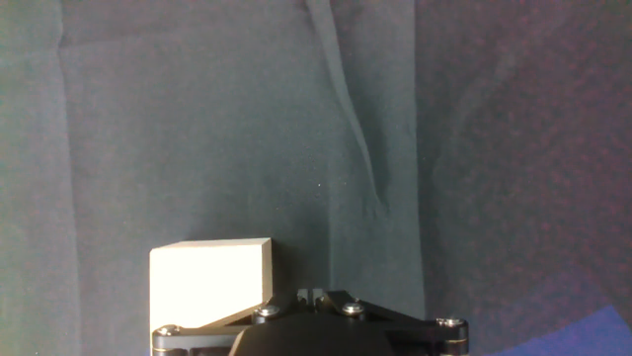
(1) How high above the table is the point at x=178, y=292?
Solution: 2.3 inches
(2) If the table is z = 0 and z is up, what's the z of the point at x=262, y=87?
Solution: 0.0 inches
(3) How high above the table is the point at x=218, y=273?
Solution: 2.3 inches
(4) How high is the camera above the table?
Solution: 11.9 inches
